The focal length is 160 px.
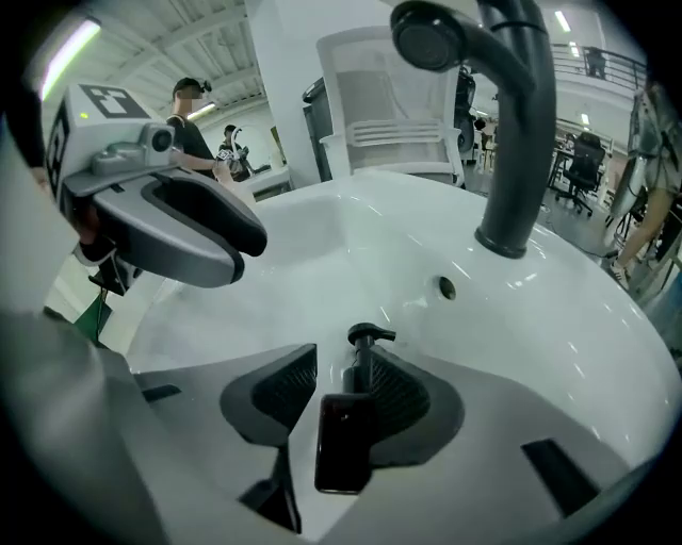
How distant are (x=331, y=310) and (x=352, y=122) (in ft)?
1.995

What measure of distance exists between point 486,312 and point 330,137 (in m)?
0.665

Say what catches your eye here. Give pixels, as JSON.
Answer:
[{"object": "bottle", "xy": [344, 447]}]

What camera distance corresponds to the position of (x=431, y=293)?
0.126 metres

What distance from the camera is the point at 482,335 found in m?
0.079

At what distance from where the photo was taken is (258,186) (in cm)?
75.5

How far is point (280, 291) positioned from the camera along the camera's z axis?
10.64 inches

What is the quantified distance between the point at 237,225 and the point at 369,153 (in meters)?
0.584

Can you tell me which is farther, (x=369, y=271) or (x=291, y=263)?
(x=291, y=263)

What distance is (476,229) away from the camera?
0.112 m

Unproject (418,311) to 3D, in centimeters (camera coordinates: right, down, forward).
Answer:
(7.4, 4.4, 14.6)

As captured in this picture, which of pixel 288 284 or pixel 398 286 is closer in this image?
pixel 398 286

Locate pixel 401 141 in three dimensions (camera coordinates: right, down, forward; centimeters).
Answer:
(21.0, -45.0, 47.2)

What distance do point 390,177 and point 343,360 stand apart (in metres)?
0.316

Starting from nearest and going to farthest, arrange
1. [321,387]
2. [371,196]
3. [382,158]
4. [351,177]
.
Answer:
[321,387]
[371,196]
[351,177]
[382,158]

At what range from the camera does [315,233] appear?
1.018ft

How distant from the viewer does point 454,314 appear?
0.103 m

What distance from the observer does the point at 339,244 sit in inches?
12.54
